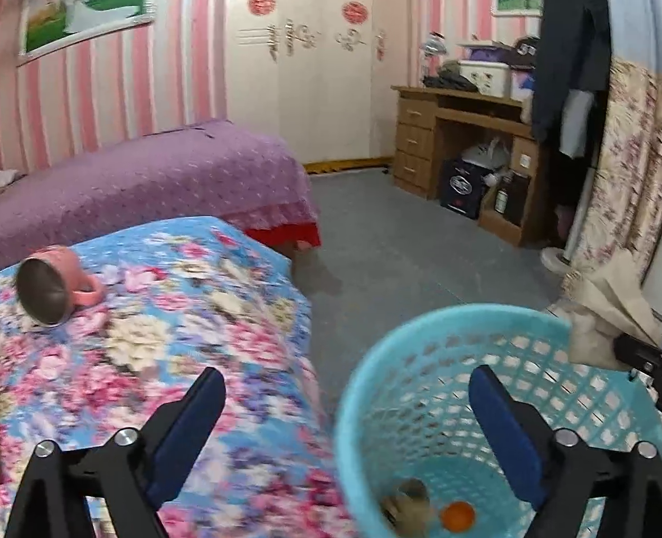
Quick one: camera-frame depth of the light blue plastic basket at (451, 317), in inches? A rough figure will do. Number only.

10

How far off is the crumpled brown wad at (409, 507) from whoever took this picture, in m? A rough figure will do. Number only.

0.27

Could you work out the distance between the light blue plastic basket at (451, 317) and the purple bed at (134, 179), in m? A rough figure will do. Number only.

0.96

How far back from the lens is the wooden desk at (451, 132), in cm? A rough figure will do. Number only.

183

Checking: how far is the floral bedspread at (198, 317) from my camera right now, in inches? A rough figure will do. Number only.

10

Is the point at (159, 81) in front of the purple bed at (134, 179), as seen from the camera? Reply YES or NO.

NO

